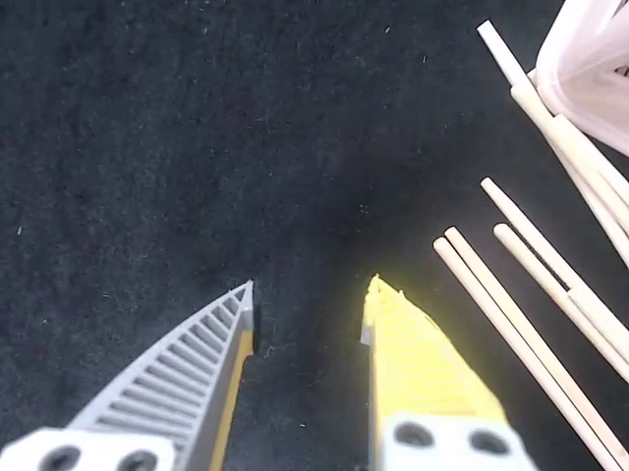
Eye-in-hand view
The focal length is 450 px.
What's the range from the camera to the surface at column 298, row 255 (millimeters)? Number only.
176
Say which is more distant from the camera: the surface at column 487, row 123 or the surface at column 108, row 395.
surface at column 487, row 123
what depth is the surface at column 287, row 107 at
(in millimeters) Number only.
171
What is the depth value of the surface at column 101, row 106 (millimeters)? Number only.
169
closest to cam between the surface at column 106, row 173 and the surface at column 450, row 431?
surface at column 450, row 431
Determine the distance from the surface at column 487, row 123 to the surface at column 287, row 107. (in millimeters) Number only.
77
